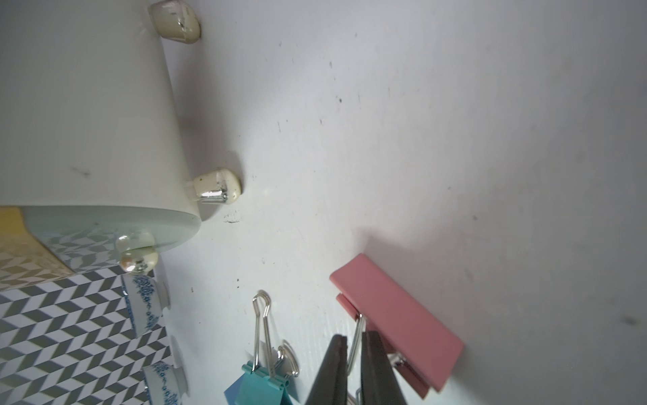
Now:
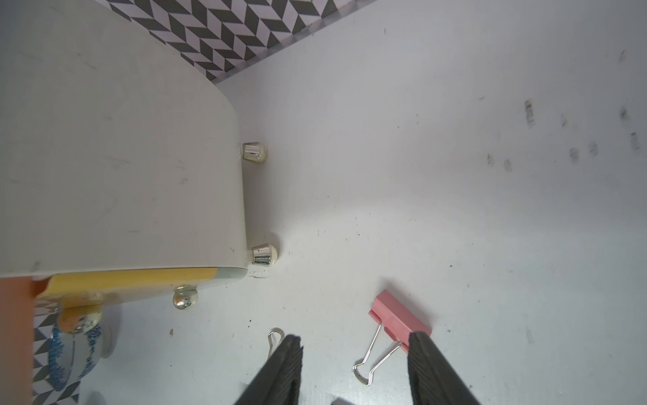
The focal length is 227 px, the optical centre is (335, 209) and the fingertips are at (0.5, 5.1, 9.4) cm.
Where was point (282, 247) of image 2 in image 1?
[245, 170]
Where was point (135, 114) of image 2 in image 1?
out of view
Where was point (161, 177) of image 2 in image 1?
out of view
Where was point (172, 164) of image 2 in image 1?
out of view
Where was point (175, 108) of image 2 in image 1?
out of view
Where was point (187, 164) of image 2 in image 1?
out of view
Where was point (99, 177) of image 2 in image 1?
out of view
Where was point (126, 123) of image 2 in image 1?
out of view
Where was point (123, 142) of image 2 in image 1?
out of view
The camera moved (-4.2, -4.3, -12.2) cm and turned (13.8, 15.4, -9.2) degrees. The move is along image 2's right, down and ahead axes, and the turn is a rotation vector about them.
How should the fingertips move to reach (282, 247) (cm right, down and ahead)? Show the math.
Same point in image 1: (245, 170)
Lens distortion: small
Corrected for the turn = (245, 170) rotated by (-13.8, -15.4, 9.2) degrees = (171, 202)
Disparity in x = 171 - 282 = -111 px
Pixels from centre = 171 - 335 = -164 px
Depth = (focal length * move right - pixels from centre * move ahead) / disparity = (227 * (-4.2) - (-164) * (-12.2)) / (-111) = (-953.4 - 2000.8) / (-111) = -2954.2 / (-111) = 26.6 cm
Right of the camera: about -6.2 cm
Down from the camera: about 4.1 cm
Offset = (right, down, depth) - fingertips = (-6.2, 4.1, 26.6) - (0.5, 5.1, 9.4) = (-6.7, -1.0, 17.2) cm
Between the fingers? no
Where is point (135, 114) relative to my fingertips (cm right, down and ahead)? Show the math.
Same point in image 1: out of view, so can't triangulate
Estimated depth: about 14.2 cm
Right of the camera: about -12.6 cm
Down from the camera: about -5.6 cm
Offset = (right, down, depth) - fingertips = (-12.6, -5.6, 14.2) - (0.5, 5.1, 9.4) = (-13.1, -10.7, 4.8) cm
Between the fingers? no
